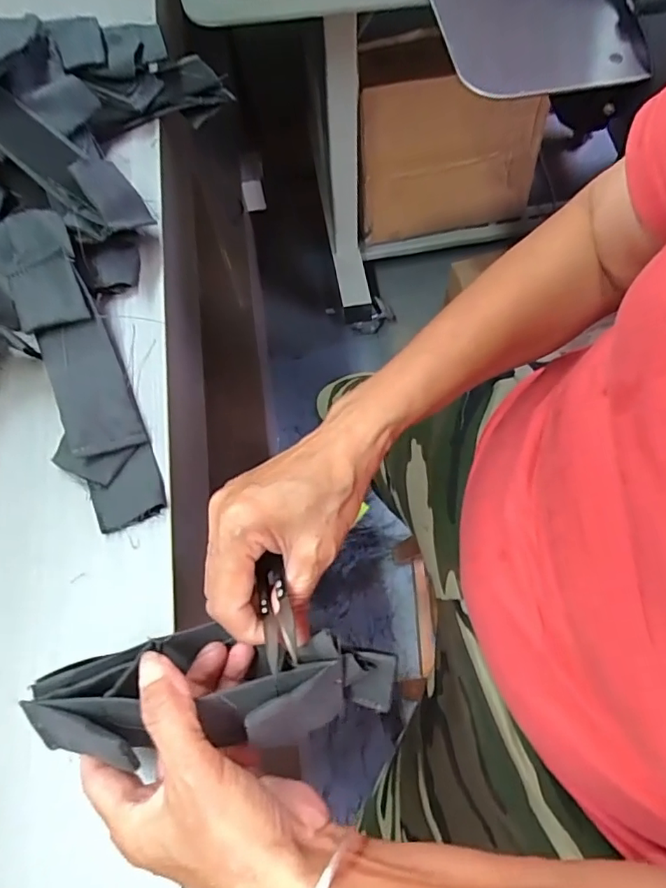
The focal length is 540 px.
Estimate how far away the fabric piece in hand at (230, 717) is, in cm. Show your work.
Edge pixels: (26, 717), (395, 661)
Actual span ≈ 18.7 cm
Span in pixels = √((395 - 26)² + (717 - 661)²) = 373 px
Distance from the camera = focal length × actual span / span in pixels = 540 × 18.7 / 373 = 27.1 cm
